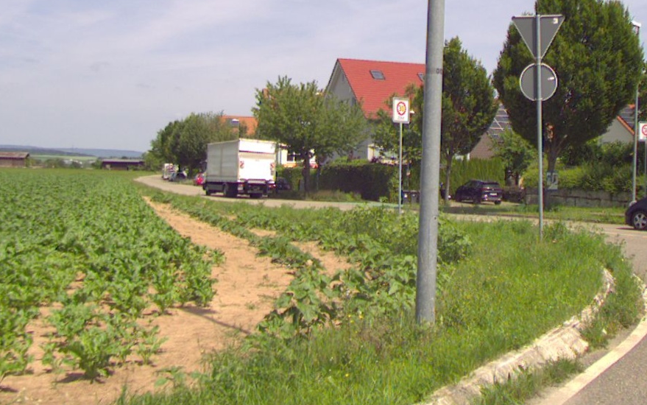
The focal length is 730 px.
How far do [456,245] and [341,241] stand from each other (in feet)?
16.4

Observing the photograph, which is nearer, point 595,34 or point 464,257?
point 464,257

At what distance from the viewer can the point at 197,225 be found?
26.0 metres

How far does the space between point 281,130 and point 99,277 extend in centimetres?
3753

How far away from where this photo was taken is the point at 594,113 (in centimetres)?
2851

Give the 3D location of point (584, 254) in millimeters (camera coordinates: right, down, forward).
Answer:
(3430, 650, 9657)

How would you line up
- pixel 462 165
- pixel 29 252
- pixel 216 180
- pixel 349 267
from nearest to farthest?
pixel 29 252, pixel 349 267, pixel 216 180, pixel 462 165

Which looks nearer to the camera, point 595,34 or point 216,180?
point 595,34

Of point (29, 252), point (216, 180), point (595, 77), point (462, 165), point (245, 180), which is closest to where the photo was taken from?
point (29, 252)

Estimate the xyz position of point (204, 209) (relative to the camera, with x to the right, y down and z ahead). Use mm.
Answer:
(-5610, 288, 34682)

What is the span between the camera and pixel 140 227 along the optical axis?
18.0 metres

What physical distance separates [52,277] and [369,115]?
4083cm

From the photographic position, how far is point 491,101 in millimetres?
36341

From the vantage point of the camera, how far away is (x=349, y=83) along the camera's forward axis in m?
60.5

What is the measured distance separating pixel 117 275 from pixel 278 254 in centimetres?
512

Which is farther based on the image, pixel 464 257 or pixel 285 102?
pixel 285 102

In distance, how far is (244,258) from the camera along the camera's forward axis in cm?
1613

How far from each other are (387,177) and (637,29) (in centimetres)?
2236

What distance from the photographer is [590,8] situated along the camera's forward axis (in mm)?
28386

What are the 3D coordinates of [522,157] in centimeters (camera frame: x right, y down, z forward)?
(1527, -335, 5575)

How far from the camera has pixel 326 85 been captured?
48.3 metres

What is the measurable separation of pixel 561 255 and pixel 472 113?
2710 centimetres

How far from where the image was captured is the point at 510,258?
1094 cm
